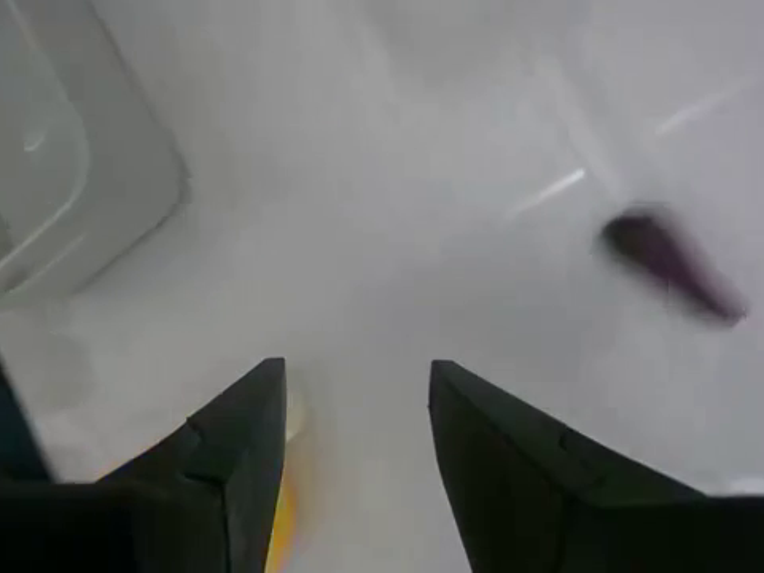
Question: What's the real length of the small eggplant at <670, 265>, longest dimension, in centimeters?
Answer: Approximately 6.0 centimeters.

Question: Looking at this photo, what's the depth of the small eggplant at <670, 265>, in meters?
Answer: Approximately 0.204 meters.

